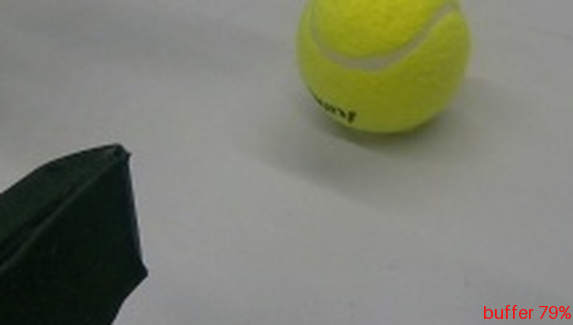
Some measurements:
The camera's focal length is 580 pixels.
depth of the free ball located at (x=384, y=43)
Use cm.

18.9 centimetres.

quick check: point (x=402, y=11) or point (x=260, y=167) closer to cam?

Closer: point (x=402, y=11)

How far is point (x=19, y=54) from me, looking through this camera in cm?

I'd say 31.8 centimetres.

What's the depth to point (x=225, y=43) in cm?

The depth is 30.8 centimetres.

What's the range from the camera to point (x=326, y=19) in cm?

The depth is 19.8 centimetres.

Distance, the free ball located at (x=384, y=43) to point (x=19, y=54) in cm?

21.3 centimetres or so.

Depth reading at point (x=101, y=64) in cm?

Depth: 30.2 centimetres.

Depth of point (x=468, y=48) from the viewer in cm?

Maybe 20.5 centimetres.

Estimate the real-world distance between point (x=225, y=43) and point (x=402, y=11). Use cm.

About 13.9 centimetres.

